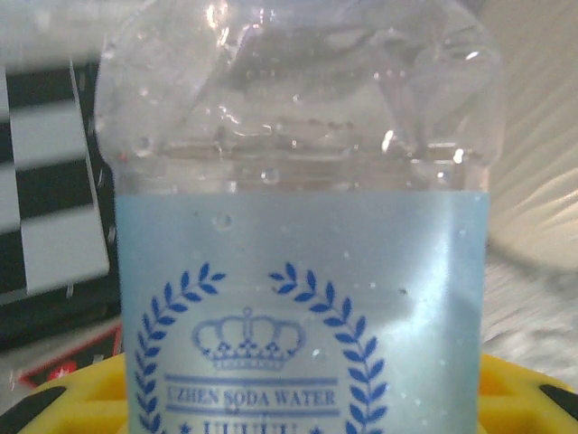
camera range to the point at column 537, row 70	7.8 inches
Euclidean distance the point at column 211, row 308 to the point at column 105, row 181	8.4 inches
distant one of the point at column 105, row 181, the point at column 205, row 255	The point at column 105, row 181
